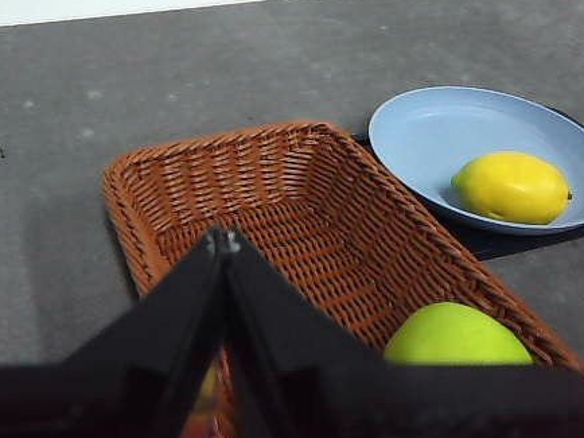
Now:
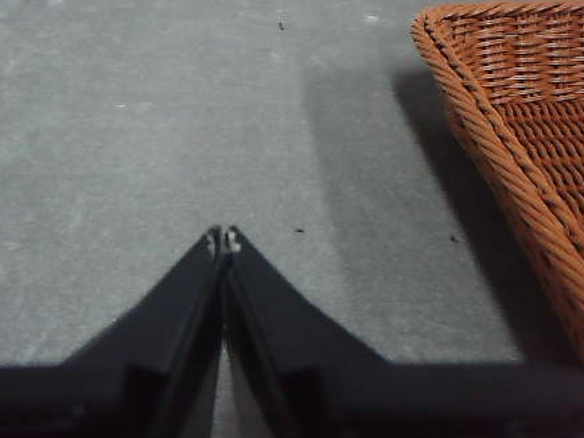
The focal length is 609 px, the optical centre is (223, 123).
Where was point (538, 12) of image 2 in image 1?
[203, 147]
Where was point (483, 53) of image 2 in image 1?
[168, 185]
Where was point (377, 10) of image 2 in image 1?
[93, 122]
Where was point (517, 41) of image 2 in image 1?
[191, 172]
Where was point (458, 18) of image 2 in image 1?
[142, 162]
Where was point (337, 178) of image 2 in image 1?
[52, 329]
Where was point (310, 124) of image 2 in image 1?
[29, 271]
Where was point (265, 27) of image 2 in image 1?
out of view
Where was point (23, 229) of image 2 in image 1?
out of view
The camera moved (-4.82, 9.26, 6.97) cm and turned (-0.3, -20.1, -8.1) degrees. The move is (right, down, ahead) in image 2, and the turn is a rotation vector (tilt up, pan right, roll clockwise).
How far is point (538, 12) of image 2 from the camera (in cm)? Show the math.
In image 1: (203, 147)
Lens distortion: small
Corrected for the turn = (203, 147) rotated by (0.3, 20.1, 8.1) degrees = (419, 157)
Disparity in y = 157 - 12 = 145 px
Pixels from centre = 157 - 123 = 34 px
Depth = (focal length * move down - pixels from centre * move ahead) / disparity = (609 * 9.26 - 34 * 6.97) / 145 = (5639.34 - 236.98) / 145 = 5402.36 / 145 = 37.3 cm
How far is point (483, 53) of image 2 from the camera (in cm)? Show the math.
In image 1: (168, 185)
Lens distortion: small
Corrected for the turn = (168, 185) rotated by (0.3, 20.1, 8.1) degrees = (376, 190)
Disparity in y = 190 - 53 = 137 px
Pixels from centre = 190 - 123 = 67 px
Depth = (focal length * move down - pixels from centre * move ahead) / disparity = (609 * 9.26 - 67 * 6.97) / 137 = (5639.34 - 466.99) / 137 = 5172.35 / 137 = 37.8 cm
